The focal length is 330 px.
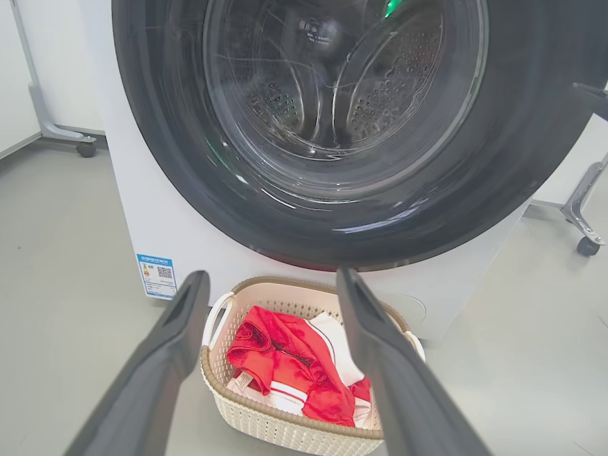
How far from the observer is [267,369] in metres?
0.452

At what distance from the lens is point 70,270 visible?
0.574m

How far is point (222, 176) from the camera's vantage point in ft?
1.428

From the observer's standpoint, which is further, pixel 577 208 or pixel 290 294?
pixel 577 208

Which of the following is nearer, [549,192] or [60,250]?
[60,250]

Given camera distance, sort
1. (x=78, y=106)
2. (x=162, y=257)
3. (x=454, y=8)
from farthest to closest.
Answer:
(x=78, y=106), (x=162, y=257), (x=454, y=8)

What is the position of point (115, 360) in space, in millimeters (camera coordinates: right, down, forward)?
(-299, 211, 472)

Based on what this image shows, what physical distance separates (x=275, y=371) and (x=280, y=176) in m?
0.283

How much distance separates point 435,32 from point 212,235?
1.298ft

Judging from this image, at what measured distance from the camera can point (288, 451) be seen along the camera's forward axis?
453mm

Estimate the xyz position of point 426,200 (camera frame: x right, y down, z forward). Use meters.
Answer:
(0.153, -0.035, 0.425)

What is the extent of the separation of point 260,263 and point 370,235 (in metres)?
0.184

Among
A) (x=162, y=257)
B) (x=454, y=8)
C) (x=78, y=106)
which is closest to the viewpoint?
(x=454, y=8)

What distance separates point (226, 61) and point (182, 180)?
0.159 metres

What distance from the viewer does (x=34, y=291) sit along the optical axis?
514mm

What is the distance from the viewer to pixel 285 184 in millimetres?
459

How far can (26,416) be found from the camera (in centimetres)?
36.9

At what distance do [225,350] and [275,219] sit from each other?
203 mm

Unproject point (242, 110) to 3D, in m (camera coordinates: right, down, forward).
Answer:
(-0.083, -0.158, 0.436)

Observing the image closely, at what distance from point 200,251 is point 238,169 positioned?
0.551ft

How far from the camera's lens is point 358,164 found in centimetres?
45.0

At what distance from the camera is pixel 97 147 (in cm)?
96.6

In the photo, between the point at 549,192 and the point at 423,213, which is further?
the point at 549,192
